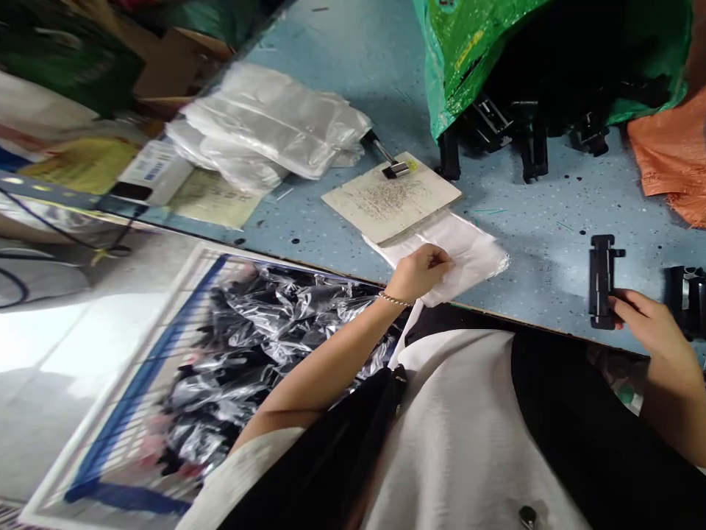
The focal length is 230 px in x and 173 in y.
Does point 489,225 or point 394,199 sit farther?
point 394,199

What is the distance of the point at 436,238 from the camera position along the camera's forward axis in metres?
0.396

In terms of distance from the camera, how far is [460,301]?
36.8 centimetres

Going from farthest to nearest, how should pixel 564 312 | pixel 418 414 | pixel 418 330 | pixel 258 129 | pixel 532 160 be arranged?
pixel 418 330 > pixel 258 129 > pixel 532 160 > pixel 564 312 > pixel 418 414

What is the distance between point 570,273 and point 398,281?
0.300 meters

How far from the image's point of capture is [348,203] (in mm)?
464

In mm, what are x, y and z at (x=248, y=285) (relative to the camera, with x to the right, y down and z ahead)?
(-279, 82, 949)

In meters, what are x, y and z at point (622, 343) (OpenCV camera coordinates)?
(0.415, 0.181, 0.237)

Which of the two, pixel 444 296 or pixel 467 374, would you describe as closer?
pixel 467 374

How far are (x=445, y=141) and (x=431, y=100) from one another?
0.109m

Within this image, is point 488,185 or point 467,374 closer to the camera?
point 467,374

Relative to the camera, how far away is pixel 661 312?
6.06 inches

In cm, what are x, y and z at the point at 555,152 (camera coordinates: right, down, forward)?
(36.4, -30.3, 34.4)

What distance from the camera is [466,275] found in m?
0.367

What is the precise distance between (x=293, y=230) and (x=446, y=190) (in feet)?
0.946

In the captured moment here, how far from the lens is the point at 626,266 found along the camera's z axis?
0.827 ft

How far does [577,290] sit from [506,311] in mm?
140

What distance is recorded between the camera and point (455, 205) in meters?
0.403

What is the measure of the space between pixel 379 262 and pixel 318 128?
0.302 meters

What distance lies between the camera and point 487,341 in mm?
381

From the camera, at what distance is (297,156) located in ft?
1.521

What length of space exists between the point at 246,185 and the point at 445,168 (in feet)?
1.109

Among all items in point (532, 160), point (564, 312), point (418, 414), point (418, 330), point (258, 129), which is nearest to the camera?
point (418, 414)
